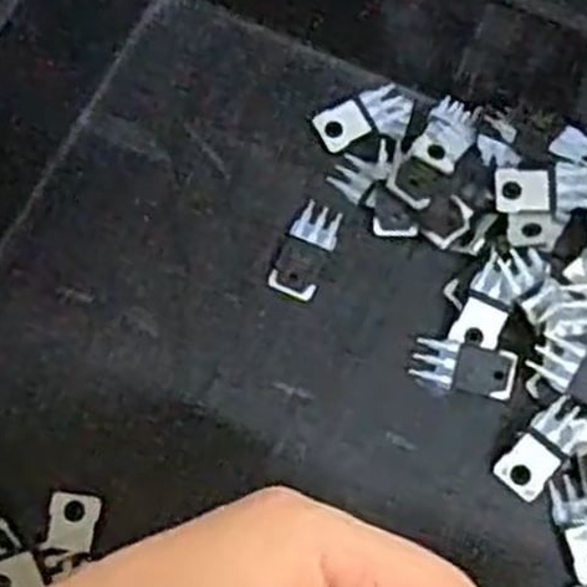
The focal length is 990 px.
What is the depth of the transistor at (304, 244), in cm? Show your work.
Endpoints: (325, 205), (285, 297)
Real size ≈ 3.5 cm
Apparent size = √((325 − 285)² + (297 − 205)²) = 100 px
Distance from the camera = focal length × real size ÷ apparent size = 990 × 3.5 ÷ 100 = 34.6 cm
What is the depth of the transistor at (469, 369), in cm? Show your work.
Endpoints: (409, 359), (516, 376)
Real size ≈ 3.6 cm
Apparent size = √((516 − 409)² + (376 − 359)²) = 108 px
Distance from the camera = focal length × real size ÷ apparent size = 990 × 3.6 ÷ 108 = 33.0 cm
